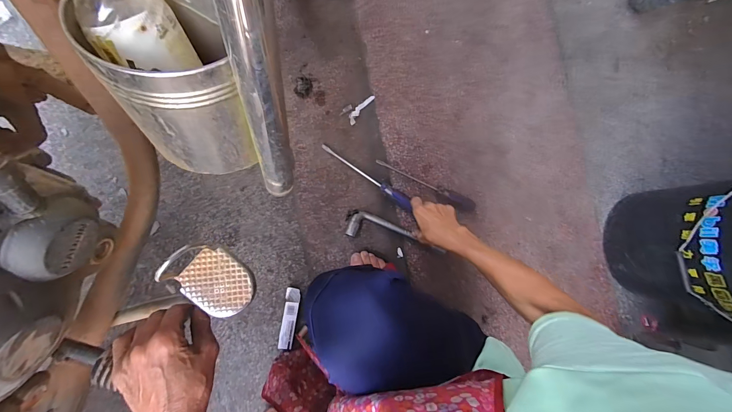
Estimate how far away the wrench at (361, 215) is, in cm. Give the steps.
Edges: (344, 233), (445, 250)
Real span parallel to the image plane ≈ 21.2 cm
Span in pixels = √((445 − 344)² + (250 − 233)²) = 102 px
Focal length ≈ 320 px
Distance = focal length × real span / span in pixels = 320 × 21.2 / 102 = 66.5 cm
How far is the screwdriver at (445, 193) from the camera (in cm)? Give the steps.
Edges: (376, 160), (474, 209)
Real span parallel to the image plane ≈ 23.7 cm
Span in pixels = √((474 − 376)² + (209 − 160)²) = 110 px
Distance = focal length × real span / span in pixels = 320 × 23.7 / 110 = 68.9 cm
